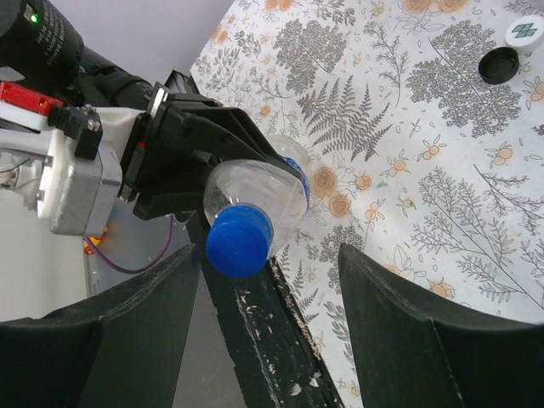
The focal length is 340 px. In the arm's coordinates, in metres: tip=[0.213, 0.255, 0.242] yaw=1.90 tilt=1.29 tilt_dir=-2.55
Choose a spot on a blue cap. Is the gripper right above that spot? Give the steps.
Blue cap: at (239, 241)
Spot straight below the gripper: (269, 250)
Error right in the image ≈ -0.010 m
Error up in the image ≈ 0.004 m
Image right, in the arm's axes = (cos(yaw), sin(yaw)) = (cos(1.90), sin(1.90)) = (-0.323, 0.946)
Image up, in the arm's axes = (-sin(yaw), cos(yaw)) = (-0.946, -0.323)
Move = error right · image right + error up · image up = -0.010 · (-0.323, 0.946) + 0.004 · (-0.946, -0.323) = (-0.001, -0.011) m
Target = tip + move = (0.213, 0.255) + (-0.001, -0.011) = (0.212, 0.244) m
Length of the move = √((-0.001)² + (-0.011)²) = 0.011 m
Lined up (within 0.02 m)? 0.011 < 0.02, so yes
